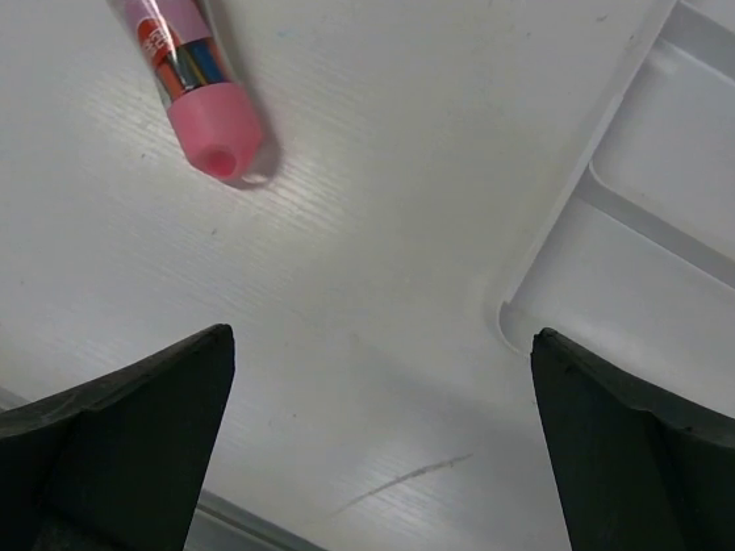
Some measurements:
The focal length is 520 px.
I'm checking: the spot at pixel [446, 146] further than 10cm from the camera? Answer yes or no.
Yes.
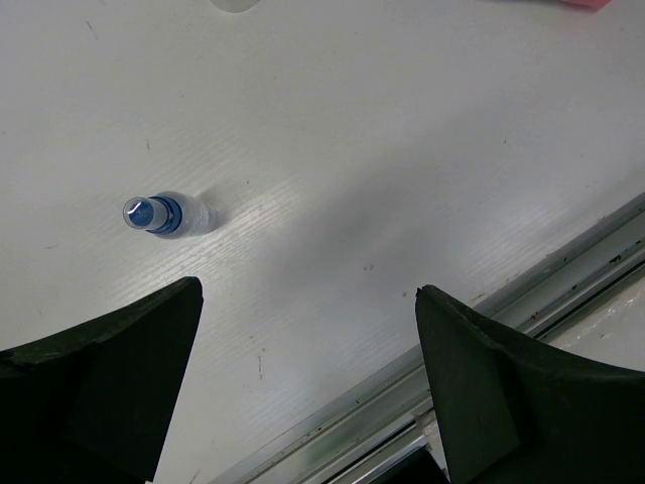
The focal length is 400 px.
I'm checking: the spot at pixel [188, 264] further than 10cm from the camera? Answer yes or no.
Yes.
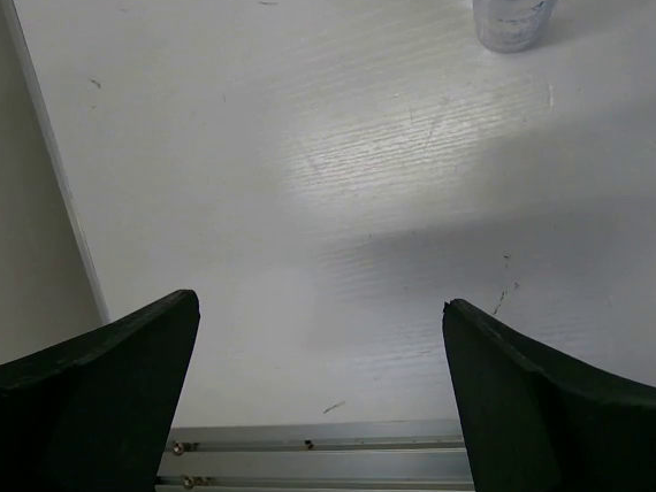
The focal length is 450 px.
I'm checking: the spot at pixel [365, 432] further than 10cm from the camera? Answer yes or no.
Yes.
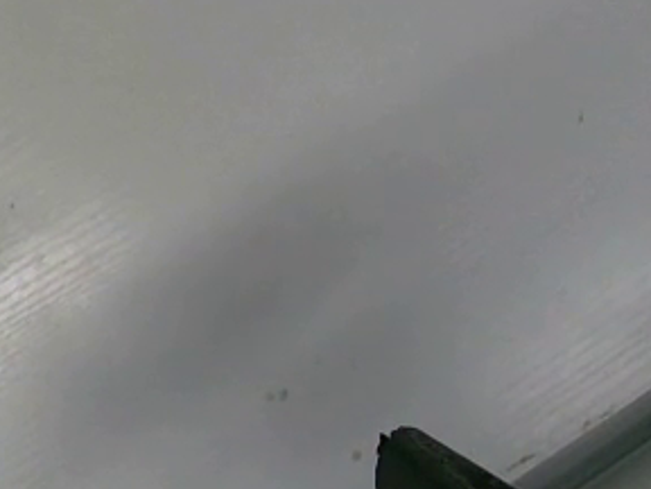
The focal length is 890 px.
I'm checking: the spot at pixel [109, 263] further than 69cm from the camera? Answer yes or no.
No.
